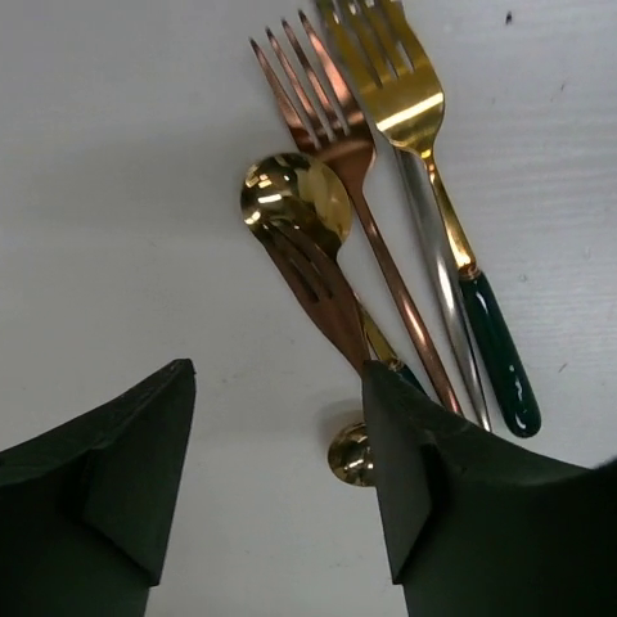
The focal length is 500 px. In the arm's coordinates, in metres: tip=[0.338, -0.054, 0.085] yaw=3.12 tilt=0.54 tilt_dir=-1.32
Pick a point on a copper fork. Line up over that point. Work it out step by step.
Copper fork: at (329, 129)
Where the gripper would land: (305, 298)
Gap right in the picture ≈ 0.010 m
Gap up in the picture ≈ 0.066 m
Picture right, in the arm's axes = (cos(yaw), sin(yaw)) = (cos(3.12), sin(3.12)) = (-1.000, 0.022)
Picture up, in the arm's axes = (-sin(yaw), cos(yaw)) = (-0.022, -1.000)
Move = gap right · picture right + gap up · picture up = 0.010 · (-1.000, 0.022) + 0.066 · (-0.022, -1.000) = (-0.011, -0.066) m
Goal = tip + move = (0.338, -0.054) + (-0.011, -0.066) = (0.327, -0.120) m
Length of the move = √((-0.011)² + (-0.066)²) = 0.067 m
Lined up to begin with (within 0.02 m)? 0.067 ≥ 0.02, so no
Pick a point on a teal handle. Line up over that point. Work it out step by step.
Teal handle: at (499, 352)
Where the gripper would land: (305, 298)
Gap right in the picture ≈ 0.079 m
Gap up in the picture ≈ -0.018 m
Picture right, in the arm's axes = (cos(yaw), sin(yaw)) = (cos(3.12), sin(3.12)) = (-1.000, 0.022)
Picture up, in the arm's axes = (-sin(yaw), cos(yaw)) = (-0.022, -1.000)
Move = gap right · picture right + gap up · picture up = 0.079 · (-1.000, 0.022) + (-0.018) · (-0.022, -1.000) = (-0.079, 0.020) m
Goal = tip + move = (0.338, -0.054) + (-0.079, 0.020) = (0.259, -0.034) m
Length of the move = √((-0.079)² + 0.020²) = 0.081 m
Lined up to begin with (within 0.02 m)? 0.081 ≥ 0.02, so no
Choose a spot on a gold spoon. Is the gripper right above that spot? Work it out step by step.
Gold spoon: at (288, 193)
Where the gripper would land: (305, 298)
Gap right in the picture ≈ -0.004 m
Gap up in the picture ≈ 0.044 m
Picture right, in the arm's axes = (cos(yaw), sin(yaw)) = (cos(3.12), sin(3.12)) = (-1.000, 0.022)
Picture up, in the arm's axes = (-sin(yaw), cos(yaw)) = (-0.022, -1.000)
Move = gap right · picture right + gap up · picture up = -0.004 · (-1.000, 0.022) + 0.044 · (-0.022, -1.000) = (0.003, -0.044) m
Goal = tip + move = (0.338, -0.054) + (0.003, -0.044) = (0.341, -0.098) m
Length of the move = √(0.003² + (-0.044)²) = 0.044 m
Lined up (within 0.02 m)? 0.044 ≥ 0.02, so no
